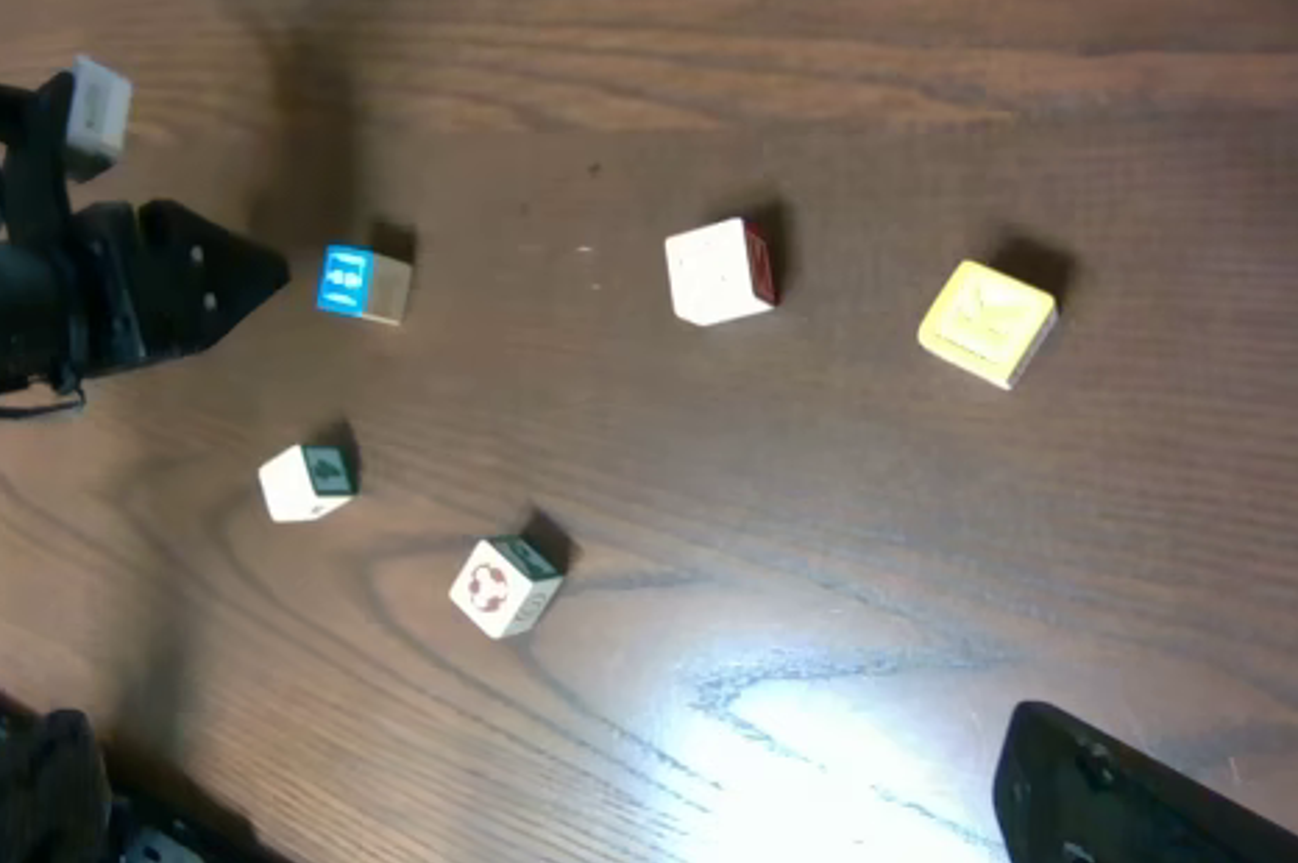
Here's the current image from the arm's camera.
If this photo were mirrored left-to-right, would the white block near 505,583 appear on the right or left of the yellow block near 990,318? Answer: right
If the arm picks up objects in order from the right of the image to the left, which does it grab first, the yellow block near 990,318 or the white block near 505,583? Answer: the yellow block
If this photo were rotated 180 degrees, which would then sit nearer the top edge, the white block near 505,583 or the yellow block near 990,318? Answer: the white block
